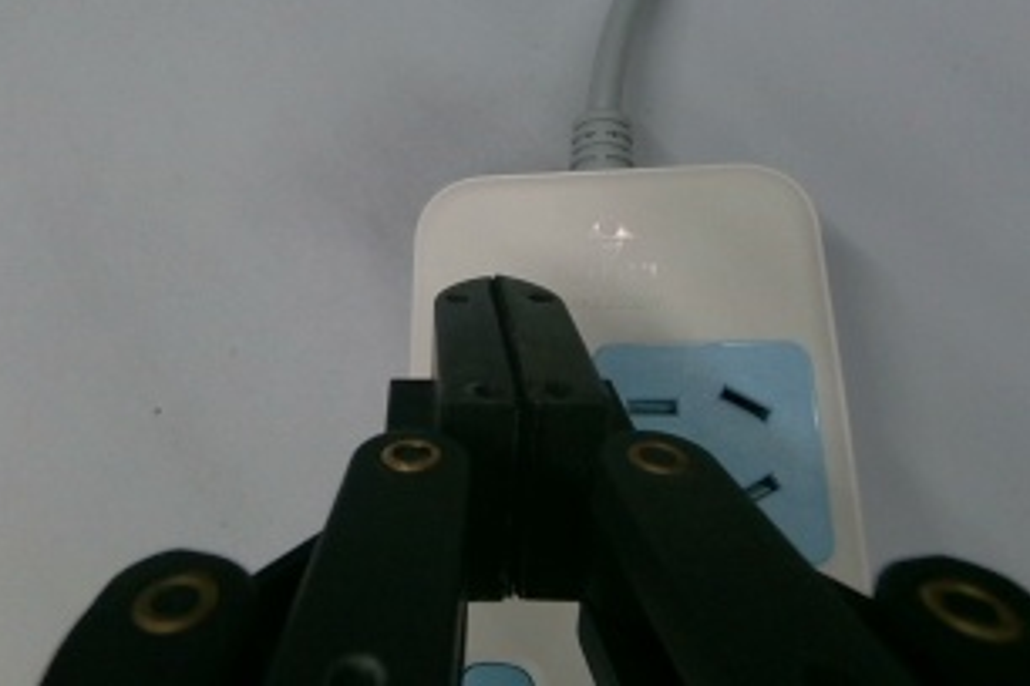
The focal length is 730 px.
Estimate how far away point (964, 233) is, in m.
0.144
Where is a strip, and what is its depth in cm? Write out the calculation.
Location: (621, 240)
Edges: (437, 197), (846, 394)
Size in the image = sqrt((846 - 437)**2 + (394 - 197)**2) = 454 px
Actual size ~ 7.5 cm
Depth = focal length * actual size / size in the image = 730 * 7.5 / 454 = 12.1 cm
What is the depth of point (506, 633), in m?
0.105
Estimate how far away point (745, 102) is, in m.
0.162
